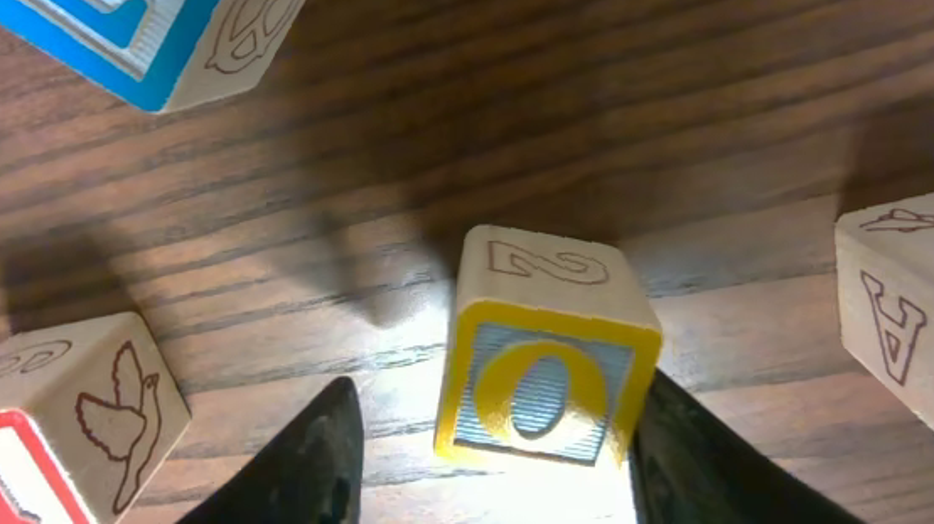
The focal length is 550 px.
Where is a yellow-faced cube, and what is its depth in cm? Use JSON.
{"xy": [557, 339], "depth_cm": 7.9}
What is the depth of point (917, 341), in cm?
8.5
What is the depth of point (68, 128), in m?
0.10
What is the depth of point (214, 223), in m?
0.10
